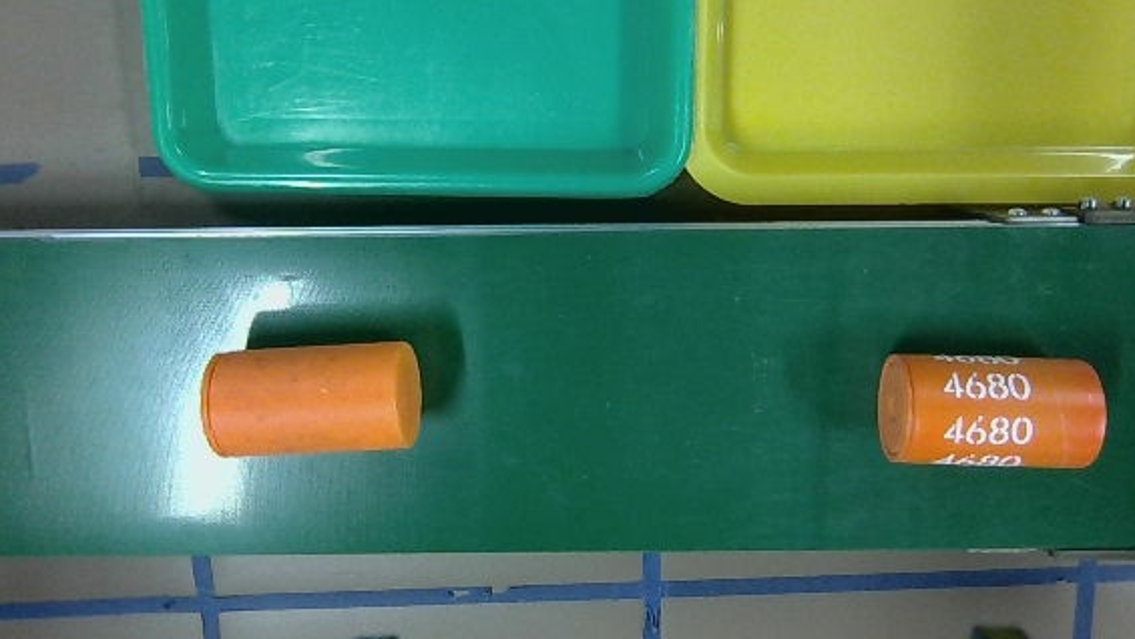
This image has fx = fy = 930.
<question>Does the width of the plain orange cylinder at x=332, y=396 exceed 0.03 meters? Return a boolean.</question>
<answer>true</answer>
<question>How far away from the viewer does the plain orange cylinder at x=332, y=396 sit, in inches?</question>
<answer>about 15.2 inches</answer>
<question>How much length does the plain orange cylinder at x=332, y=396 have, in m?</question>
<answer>about 0.089 meters</answer>
